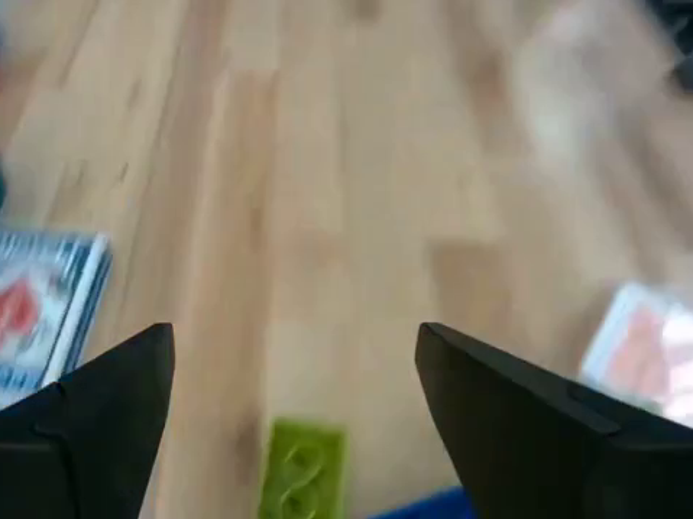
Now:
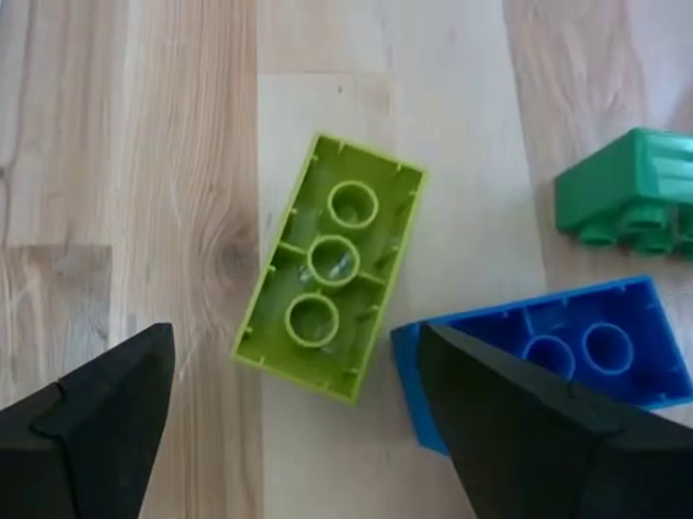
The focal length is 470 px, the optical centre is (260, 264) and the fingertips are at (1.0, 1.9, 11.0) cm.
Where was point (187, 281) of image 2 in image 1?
[216, 453]
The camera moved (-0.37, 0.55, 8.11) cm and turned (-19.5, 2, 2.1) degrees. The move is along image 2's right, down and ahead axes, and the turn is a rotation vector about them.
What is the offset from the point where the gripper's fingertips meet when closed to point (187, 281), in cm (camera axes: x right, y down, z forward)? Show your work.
Same point in image 1: (216, 453)
Lens distortion: small
Corrected for the turn = (216, 453) rotated by (19.5, -2, -2.1) degrees = (207, 286)
Shift in x = 207 - 187 = 20 px
Pixels from centre = 207 - 260 = -53 px
Depth = (focal length * move right - pixels from centre * move ahead) / shift = (470 * (-0.37) - (-53) * 8.11) / 20 = (-173.9 - (-429.83)) / 20 = 255.93 / 20 = 12.8 cm
Right of the camera = (x - centre x) * depth / focal length = (187 - 260) * 12.8 / 470 = -2.0 cm
Down from the camera = (y - centre y) * depth / focal length = (281 - 264) * 12.8 / 470 = 0.5 cm
Offset = (right, down, depth) - fingertips = (-2.0, 0.5, 12.8) - (1.0, 1.9, 11.0) = (-3.0, -1.4, 1.8) cm
Between the fingers? no
